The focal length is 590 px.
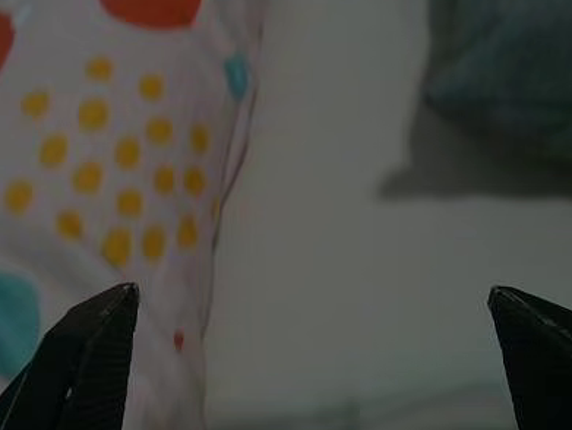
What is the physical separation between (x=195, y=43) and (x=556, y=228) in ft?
0.76

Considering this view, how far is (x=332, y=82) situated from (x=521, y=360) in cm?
34.6

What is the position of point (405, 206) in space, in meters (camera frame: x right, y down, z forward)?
(0.073, -0.005, 0.366)

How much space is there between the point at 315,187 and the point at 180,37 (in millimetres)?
123

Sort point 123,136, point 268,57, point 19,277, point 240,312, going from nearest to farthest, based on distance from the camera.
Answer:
point 19,277, point 123,136, point 240,312, point 268,57

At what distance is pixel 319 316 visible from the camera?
336 millimetres

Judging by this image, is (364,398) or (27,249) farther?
(364,398)

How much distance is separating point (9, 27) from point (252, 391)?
233 millimetres

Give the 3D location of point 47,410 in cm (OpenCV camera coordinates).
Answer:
(-3.0, 2.4, 7.3)

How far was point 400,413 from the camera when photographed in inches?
12.28

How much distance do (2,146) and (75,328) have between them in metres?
0.22

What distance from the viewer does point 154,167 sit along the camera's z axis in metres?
0.30

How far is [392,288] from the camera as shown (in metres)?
0.34

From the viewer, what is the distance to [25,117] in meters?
0.28

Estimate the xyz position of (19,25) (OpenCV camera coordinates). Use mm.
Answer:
(-141, -100, 311)

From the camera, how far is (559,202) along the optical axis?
13.94 inches

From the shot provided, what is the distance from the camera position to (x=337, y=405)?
313mm

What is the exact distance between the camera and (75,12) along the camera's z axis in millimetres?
320

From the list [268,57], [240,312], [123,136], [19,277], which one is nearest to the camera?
[19,277]

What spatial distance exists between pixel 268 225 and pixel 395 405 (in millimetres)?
130

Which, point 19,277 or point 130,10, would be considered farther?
point 130,10

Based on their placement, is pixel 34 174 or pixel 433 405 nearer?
pixel 34 174

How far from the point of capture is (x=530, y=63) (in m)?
0.28
